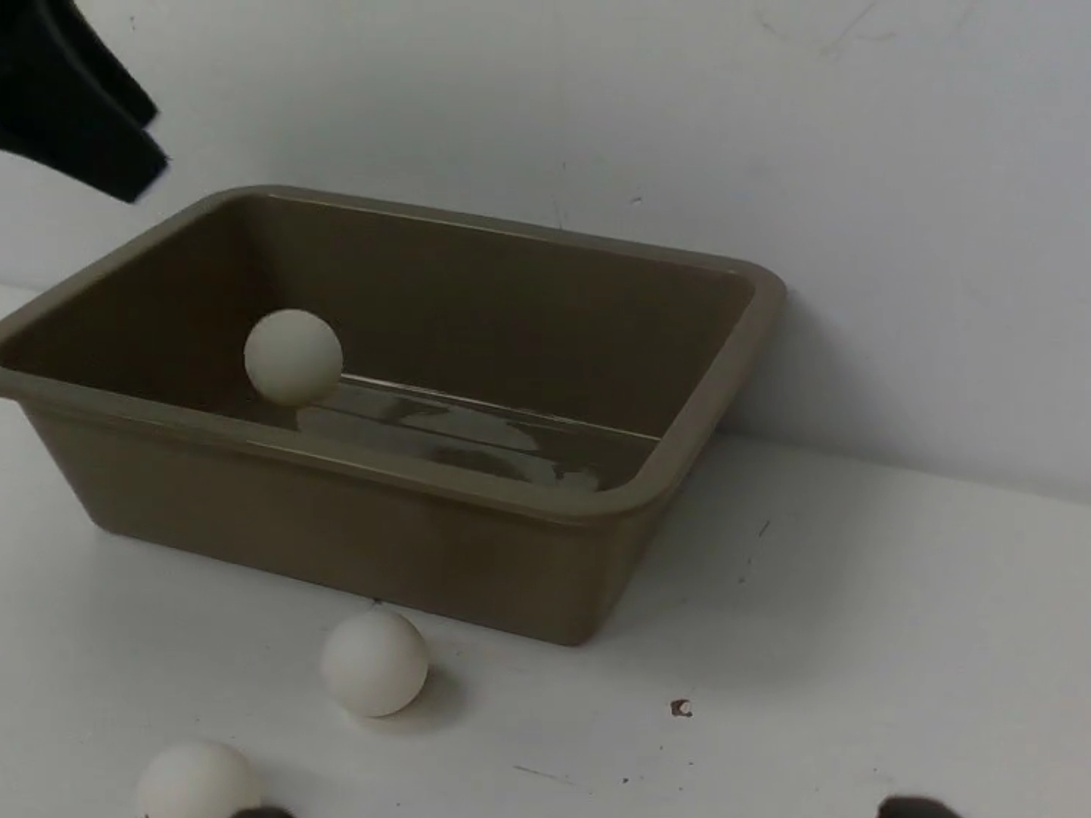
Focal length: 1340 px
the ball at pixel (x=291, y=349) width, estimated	0.04 metres
